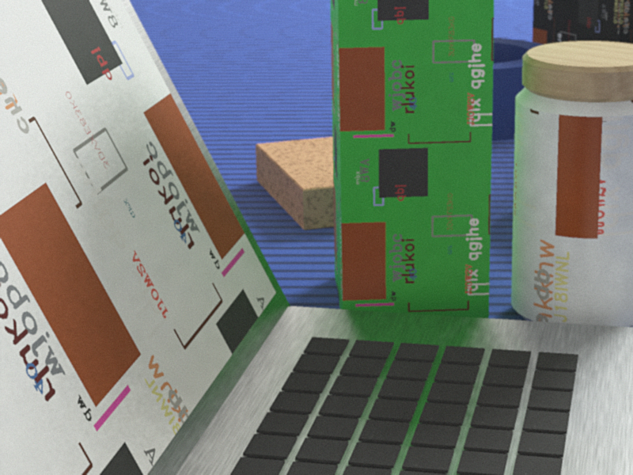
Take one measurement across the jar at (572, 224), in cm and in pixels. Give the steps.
Physical size: about 12.4 cm
Opposite edges: (572, 42), (572, 323)
Size in the image = 323 - 42 = 281 px
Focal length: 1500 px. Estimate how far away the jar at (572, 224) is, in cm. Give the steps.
Distance = focal length * physical size / size in the image = 1500 * 12.4 / 281 = 66.2 cm
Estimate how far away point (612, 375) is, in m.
0.592
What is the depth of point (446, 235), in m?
0.665
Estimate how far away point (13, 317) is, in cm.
46.5
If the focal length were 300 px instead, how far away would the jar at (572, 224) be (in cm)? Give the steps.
Distance = focal length * physical size / size in the image = 300 * 12.4 / 281 = 13.2 cm
